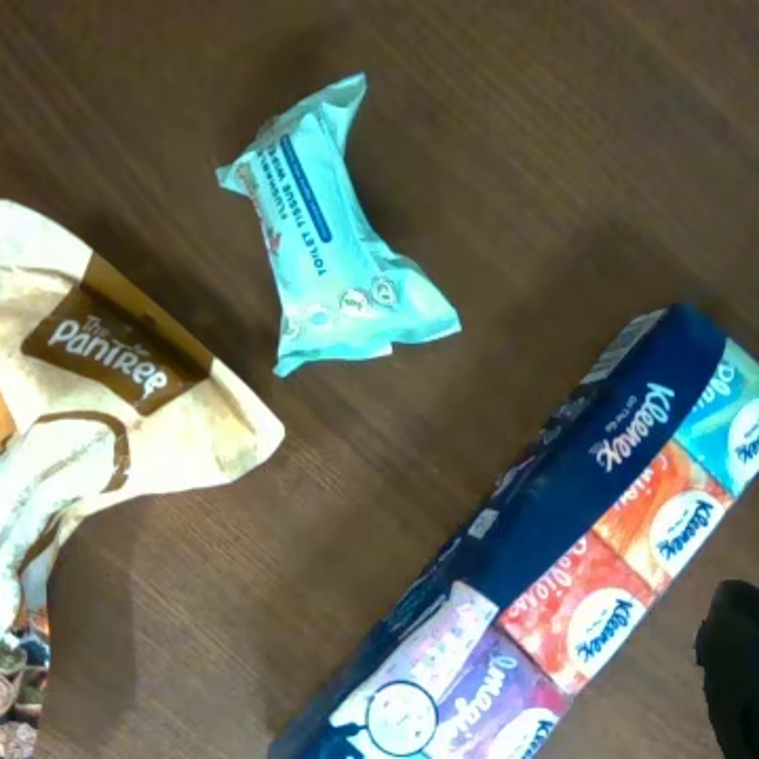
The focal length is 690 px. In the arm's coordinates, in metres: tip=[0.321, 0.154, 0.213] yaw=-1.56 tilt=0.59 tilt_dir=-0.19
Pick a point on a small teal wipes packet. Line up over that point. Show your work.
Small teal wipes packet: at (363, 302)
Where the gripper would land: (304, 511)
Error right in the picture ≈ 0.021 m
Error up in the picture ≈ 0.088 m
Picture right, in the arm's axes = (cos(yaw), sin(yaw)) = (cos(-1.56), sin(-1.56)) = (0.011, -1.000)
Picture up, in the arm's axes = (-sin(yaw), cos(yaw)) = (1.000, 0.011)
Move = error right × picture right + error up × picture up = 0.021 × (0.011, -1.000) + 0.088 × (1.000, 0.011) = (0.088, -0.020) m
Target = tip + move = (0.321, 0.154) + (0.088, -0.020) = (0.409, 0.134) m
Distance to move = √(0.088² + (-0.020)²) = 0.090 m
Lined up to begin with (within 0.02 m)? 0.090 ≥ 0.02, so no
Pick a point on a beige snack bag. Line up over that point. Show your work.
Beige snack bag: at (125, 420)
Where the gripper would land: (304, 511)
Error right in the picture ≈ -0.073 m
Error up in the picture ≈ 0.039 m
Picture right, in the arm's axes = (cos(yaw), sin(yaw)) = (cos(-1.56), sin(-1.56)) = (0.011, -1.000)
Picture up, in the arm's axes = (-sin(yaw), cos(yaw)) = (1.000, 0.011)
Move = error right × picture right + error up × picture up = -0.073 × (0.011, -1.000) + 0.039 × (1.000, 0.011) = (0.038, 0.073) m
Target = tip + move = (0.321, 0.154) + (0.038, 0.073) = (0.359, 0.227) m
Distance to move = √(0.038² + 0.073²) = 0.082 m
Lined up to begin with (within 0.02 m)? 0.082 ≥ 0.02, so no
